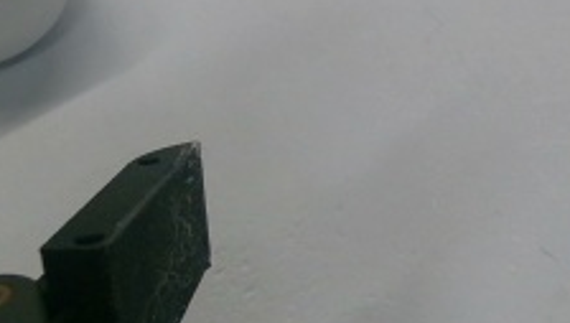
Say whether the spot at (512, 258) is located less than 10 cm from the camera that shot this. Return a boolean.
false
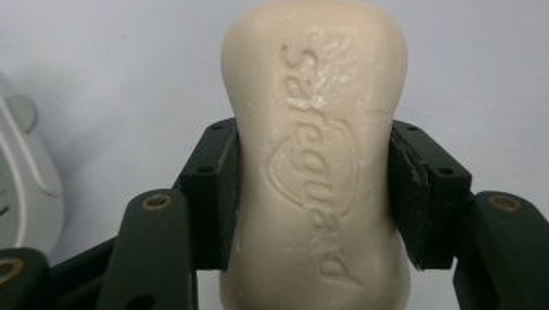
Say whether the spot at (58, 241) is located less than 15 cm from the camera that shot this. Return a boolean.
false
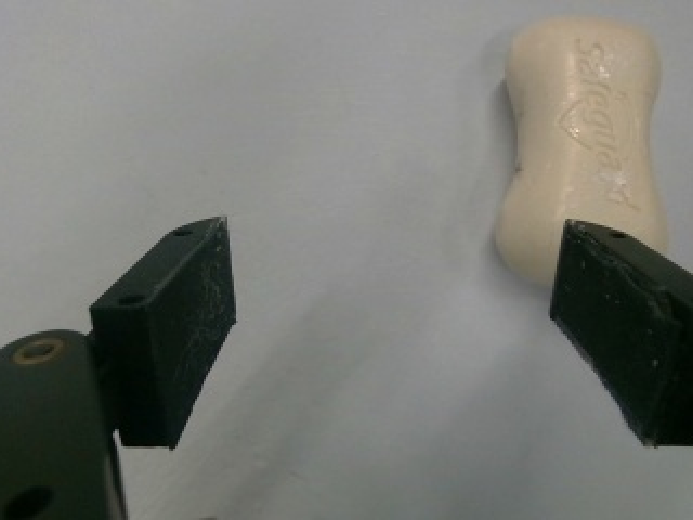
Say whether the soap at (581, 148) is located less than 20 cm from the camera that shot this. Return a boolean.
true
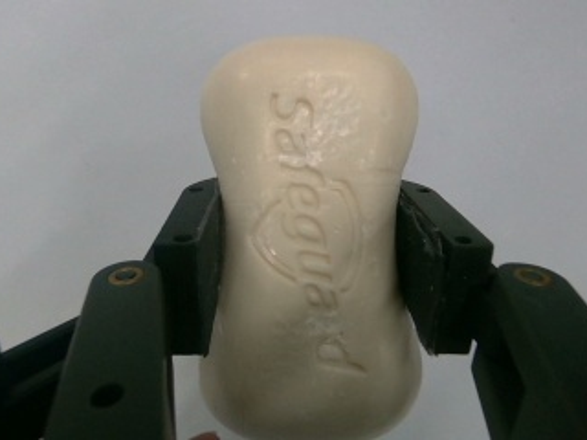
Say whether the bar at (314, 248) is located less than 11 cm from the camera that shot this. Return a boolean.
true
